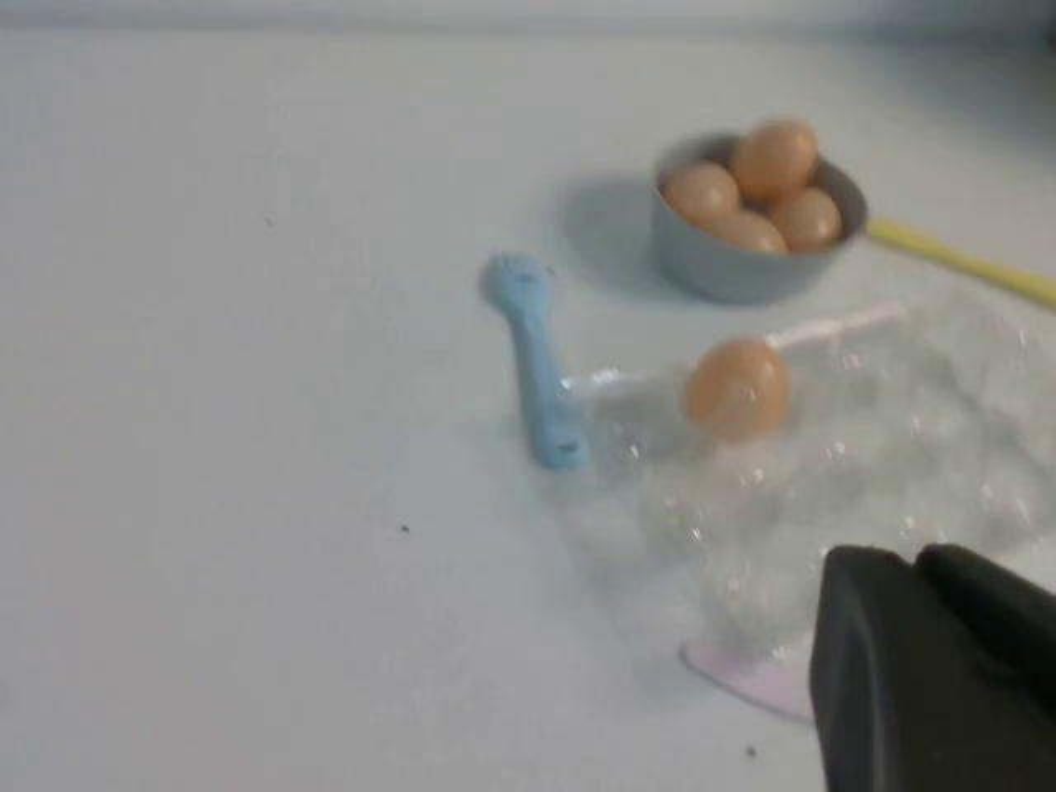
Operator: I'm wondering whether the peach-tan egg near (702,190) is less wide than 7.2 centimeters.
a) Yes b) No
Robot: a
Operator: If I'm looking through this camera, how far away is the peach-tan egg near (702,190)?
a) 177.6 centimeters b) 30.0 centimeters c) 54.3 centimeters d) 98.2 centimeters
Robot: c
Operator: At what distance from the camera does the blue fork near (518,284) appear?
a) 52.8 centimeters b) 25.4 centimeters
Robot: a
